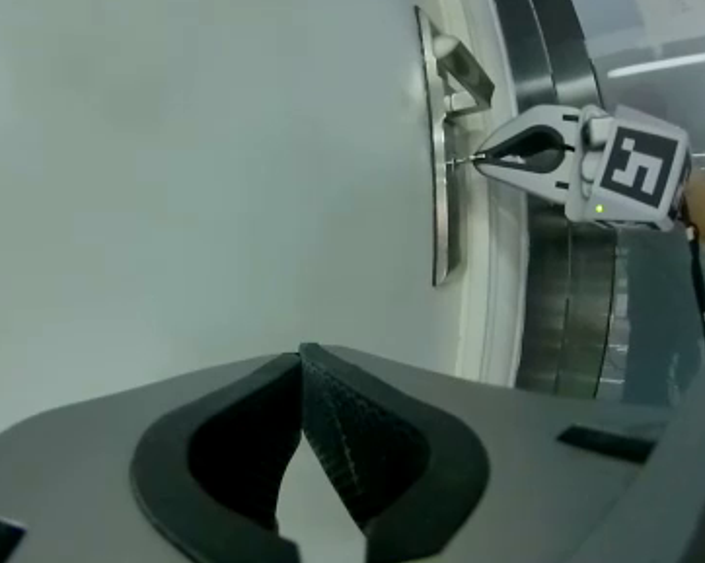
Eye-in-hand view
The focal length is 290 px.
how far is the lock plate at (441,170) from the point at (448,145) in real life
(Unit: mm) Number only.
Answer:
36
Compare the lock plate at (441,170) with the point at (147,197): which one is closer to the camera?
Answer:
point at (147,197)
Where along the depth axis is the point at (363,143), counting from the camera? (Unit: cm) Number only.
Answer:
21.3
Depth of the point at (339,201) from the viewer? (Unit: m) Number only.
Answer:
0.202
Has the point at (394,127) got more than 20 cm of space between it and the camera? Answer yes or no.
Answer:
Yes.
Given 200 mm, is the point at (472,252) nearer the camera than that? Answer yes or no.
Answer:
No.
